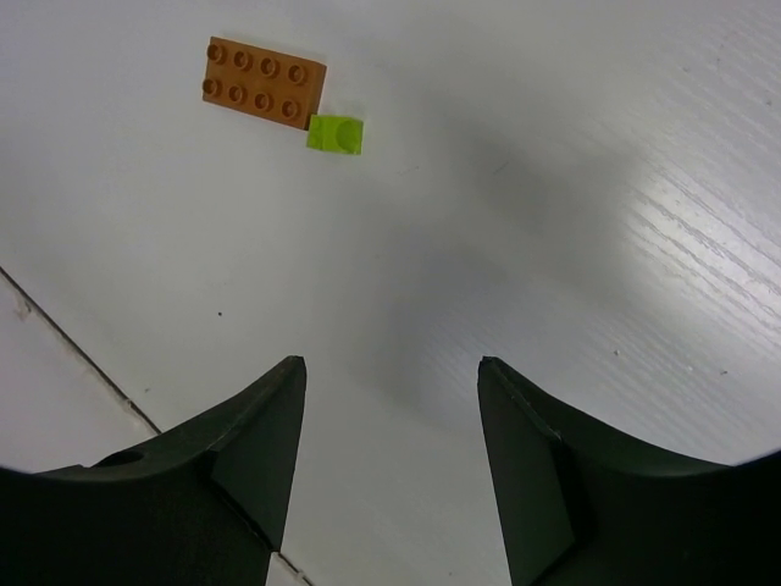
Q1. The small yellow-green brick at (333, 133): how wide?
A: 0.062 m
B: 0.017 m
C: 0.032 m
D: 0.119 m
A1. B

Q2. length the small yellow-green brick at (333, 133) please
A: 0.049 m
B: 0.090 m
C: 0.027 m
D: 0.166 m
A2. C

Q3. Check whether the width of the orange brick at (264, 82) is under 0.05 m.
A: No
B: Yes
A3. B

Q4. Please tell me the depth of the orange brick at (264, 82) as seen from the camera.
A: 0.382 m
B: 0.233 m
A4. B

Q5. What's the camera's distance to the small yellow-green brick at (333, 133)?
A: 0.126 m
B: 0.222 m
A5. B

